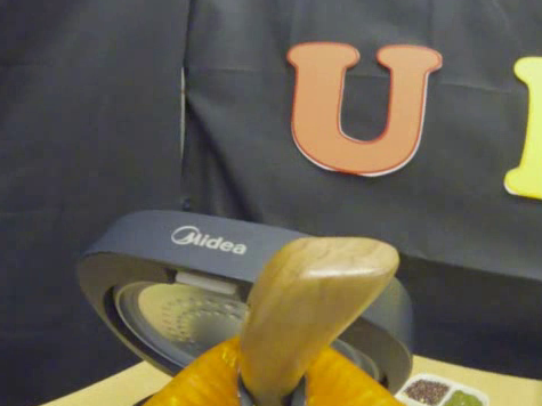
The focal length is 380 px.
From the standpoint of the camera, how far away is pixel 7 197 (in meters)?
0.79

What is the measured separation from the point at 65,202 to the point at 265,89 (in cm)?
56.8

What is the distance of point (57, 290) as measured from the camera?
2.880 ft

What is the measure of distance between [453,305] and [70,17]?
1.13m

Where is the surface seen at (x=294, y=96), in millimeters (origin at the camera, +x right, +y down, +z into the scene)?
(52, -260, 761)

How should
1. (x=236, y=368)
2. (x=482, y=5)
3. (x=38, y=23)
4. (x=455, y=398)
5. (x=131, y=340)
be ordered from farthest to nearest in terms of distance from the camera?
(x=38, y=23), (x=482, y=5), (x=455, y=398), (x=131, y=340), (x=236, y=368)

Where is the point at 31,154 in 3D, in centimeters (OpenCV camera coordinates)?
(-59.6, -13.2, 76.8)

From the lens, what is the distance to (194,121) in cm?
90.4

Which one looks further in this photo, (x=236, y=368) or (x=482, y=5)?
(x=482, y=5)

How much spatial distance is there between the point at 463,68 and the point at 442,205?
1.021 ft

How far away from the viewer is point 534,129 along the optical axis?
1.846 feet

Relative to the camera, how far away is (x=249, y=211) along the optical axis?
0.84 m

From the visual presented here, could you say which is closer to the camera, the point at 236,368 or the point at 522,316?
the point at 236,368

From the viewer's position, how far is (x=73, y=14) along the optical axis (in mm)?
669

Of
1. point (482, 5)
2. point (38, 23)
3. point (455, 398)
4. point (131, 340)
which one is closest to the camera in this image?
point (131, 340)

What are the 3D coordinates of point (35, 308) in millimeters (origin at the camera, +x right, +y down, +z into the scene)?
(-686, 359, 877)

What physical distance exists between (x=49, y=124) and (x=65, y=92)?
97 millimetres

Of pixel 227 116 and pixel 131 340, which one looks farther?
pixel 227 116

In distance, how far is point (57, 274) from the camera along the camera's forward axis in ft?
2.83

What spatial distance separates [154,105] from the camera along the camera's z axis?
836 mm

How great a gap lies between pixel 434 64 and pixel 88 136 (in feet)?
2.49

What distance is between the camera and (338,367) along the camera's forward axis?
0.365 ft
